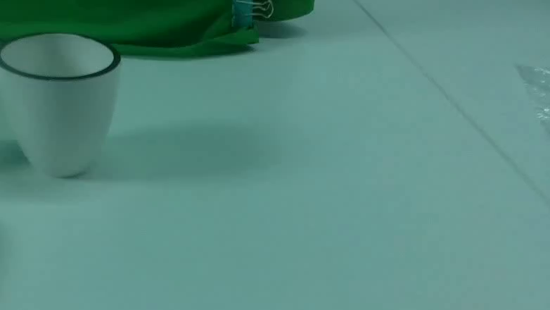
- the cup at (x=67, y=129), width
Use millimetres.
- 70mm
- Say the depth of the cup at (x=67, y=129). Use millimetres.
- 397mm
